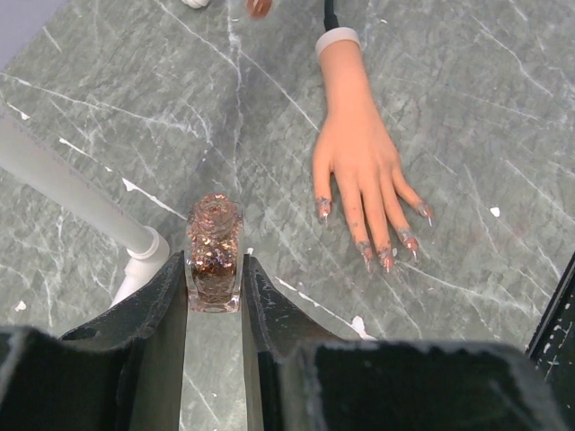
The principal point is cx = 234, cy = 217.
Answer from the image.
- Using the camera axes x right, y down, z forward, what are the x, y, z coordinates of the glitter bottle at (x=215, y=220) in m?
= -0.007, 0.001, 0.132
